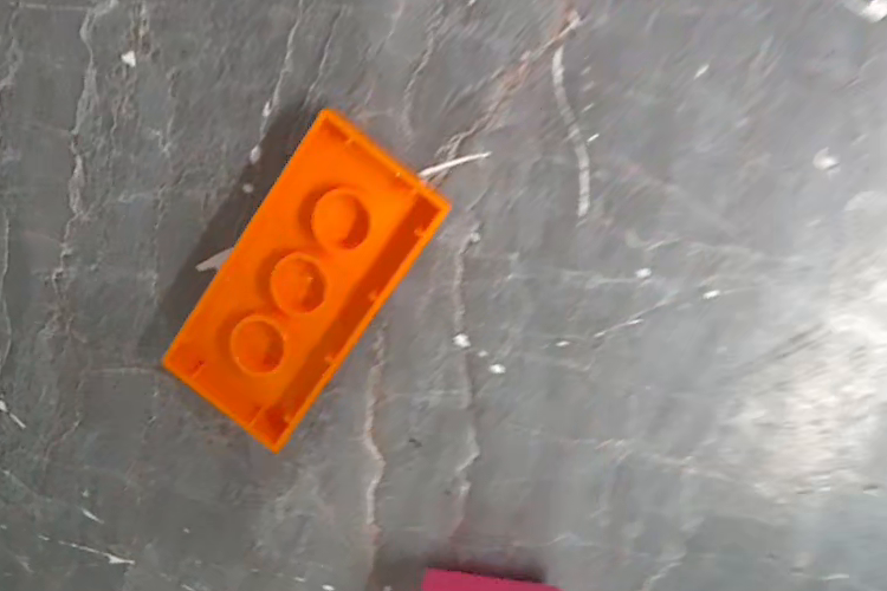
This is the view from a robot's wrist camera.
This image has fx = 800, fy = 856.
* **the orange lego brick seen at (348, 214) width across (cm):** 3.2
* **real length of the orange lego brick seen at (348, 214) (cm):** 6.3
